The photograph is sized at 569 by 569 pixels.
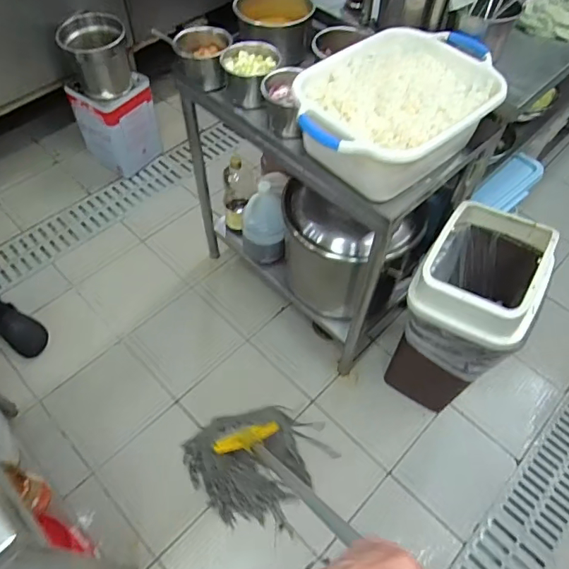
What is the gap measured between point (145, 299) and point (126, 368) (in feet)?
0.893

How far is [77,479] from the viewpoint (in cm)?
136.3

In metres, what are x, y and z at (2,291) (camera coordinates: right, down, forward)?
(-1.038, 0.025, 1.723)

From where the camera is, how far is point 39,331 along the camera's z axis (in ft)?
5.346

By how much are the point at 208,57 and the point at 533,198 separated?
5.627ft

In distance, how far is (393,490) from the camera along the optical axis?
137.0 cm

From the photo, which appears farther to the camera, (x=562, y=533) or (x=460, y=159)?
(x=562, y=533)

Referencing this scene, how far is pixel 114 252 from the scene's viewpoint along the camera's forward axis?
1.856 m

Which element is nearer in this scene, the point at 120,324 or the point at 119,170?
the point at 120,324

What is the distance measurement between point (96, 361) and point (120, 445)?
326mm

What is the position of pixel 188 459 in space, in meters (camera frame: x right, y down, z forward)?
(-0.287, 0.525, 1.406)

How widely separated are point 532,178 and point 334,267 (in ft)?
2.338

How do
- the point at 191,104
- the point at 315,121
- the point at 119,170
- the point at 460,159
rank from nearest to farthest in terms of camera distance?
the point at 315,121, the point at 460,159, the point at 191,104, the point at 119,170

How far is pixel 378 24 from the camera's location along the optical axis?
45.08 inches

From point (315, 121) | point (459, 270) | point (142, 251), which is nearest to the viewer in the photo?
point (315, 121)

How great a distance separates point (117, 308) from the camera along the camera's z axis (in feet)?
5.614

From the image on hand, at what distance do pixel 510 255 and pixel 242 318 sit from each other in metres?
0.896

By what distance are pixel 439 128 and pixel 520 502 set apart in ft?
3.746

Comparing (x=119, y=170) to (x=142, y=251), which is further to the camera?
(x=119, y=170)

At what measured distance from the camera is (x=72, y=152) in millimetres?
2155

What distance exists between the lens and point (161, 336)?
1665 millimetres

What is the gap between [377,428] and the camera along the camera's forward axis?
4.818 feet

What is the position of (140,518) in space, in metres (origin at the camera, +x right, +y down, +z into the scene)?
(-0.408, 0.664, 1.328)
